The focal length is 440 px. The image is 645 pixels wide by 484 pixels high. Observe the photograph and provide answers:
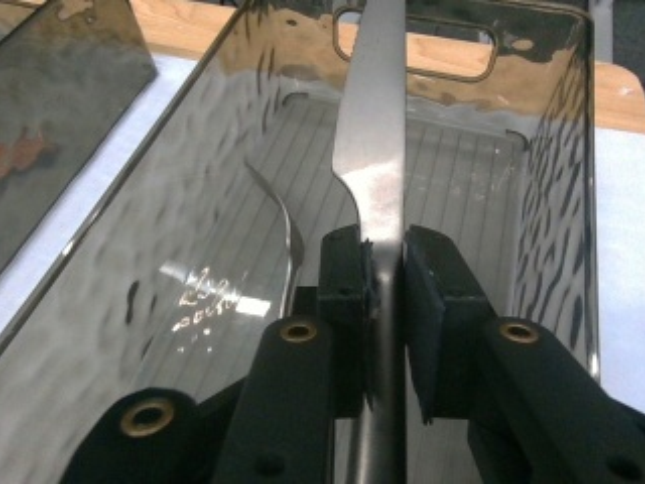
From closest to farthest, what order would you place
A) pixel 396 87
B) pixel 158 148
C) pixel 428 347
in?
1. pixel 428 347
2. pixel 396 87
3. pixel 158 148

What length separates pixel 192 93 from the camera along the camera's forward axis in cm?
17.6

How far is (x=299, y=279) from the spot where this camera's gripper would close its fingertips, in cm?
9.9

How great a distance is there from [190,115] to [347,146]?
10.4cm

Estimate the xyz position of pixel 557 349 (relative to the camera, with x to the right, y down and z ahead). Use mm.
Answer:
(36, 16, 64)

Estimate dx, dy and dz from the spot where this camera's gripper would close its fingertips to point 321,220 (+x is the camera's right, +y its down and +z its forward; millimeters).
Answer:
(-14, -19, 113)

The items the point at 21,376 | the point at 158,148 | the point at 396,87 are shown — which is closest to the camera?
the point at 396,87

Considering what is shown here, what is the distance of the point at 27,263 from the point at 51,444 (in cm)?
10.9

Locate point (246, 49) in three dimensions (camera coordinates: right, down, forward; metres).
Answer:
(-0.036, -0.093, 0.212)

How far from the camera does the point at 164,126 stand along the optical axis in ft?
0.535

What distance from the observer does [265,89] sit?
0.242 m

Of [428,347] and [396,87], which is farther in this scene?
[396,87]

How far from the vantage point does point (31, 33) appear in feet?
0.652

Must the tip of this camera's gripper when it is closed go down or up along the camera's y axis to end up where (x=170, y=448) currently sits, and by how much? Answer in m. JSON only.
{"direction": "down", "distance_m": 0.016}

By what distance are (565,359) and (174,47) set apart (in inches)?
13.87

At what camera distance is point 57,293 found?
132mm

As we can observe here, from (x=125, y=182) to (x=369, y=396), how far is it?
4.40 inches

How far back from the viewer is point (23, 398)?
12.9 cm

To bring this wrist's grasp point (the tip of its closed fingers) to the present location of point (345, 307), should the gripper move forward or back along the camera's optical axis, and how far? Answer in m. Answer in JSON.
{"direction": "back", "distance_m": 0.036}

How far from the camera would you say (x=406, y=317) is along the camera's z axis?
0.092m

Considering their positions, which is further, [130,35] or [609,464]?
[130,35]

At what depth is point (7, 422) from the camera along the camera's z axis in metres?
0.126

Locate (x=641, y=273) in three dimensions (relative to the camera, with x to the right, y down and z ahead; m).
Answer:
(0.155, 0.015, 0.204)

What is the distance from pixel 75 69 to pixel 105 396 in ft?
0.538

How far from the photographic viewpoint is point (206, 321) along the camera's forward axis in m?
0.198

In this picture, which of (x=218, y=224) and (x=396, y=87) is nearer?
(x=396, y=87)

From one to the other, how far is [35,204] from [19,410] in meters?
0.128
